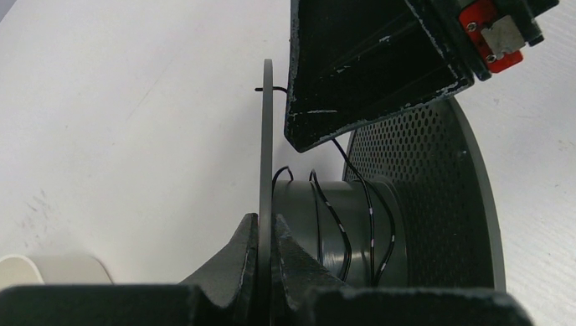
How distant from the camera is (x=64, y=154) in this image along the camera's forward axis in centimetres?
38.8

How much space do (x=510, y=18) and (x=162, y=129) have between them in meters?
0.326

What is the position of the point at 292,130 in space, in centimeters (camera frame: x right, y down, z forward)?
(0.1, -1.3, 16.0)

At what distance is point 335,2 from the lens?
121mm

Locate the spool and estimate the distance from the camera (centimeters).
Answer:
(423, 190), 16.3 centimeters

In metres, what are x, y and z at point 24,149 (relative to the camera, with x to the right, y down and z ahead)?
(-0.302, -0.015, 0.403)

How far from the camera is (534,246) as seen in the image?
269mm

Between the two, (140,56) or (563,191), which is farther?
(140,56)

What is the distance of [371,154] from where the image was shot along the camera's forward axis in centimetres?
21.5

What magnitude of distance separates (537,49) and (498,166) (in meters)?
0.099

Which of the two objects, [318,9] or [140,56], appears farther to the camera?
[140,56]

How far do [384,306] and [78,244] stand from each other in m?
0.402

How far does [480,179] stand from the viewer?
131mm

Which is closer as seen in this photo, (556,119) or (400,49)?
(400,49)

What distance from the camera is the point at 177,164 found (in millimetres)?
352

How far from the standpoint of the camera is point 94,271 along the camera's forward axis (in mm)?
327

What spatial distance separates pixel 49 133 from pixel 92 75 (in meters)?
0.082

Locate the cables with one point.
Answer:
(372, 232)

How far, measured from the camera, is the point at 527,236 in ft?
0.892
